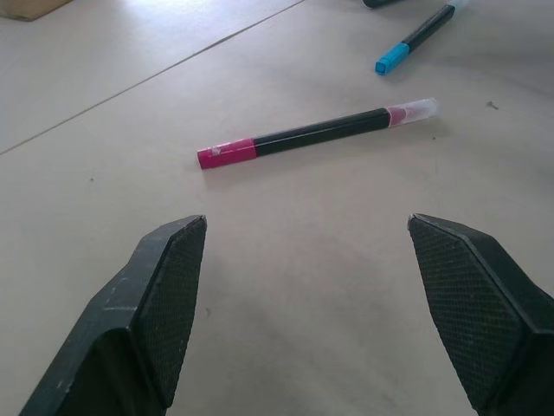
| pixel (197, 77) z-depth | 24.7cm |
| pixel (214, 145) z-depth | 19.8cm |
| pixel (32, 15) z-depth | 33.0cm |
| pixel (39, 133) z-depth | 21.9cm |
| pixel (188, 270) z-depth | 8.4cm |
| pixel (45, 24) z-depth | 32.8cm |
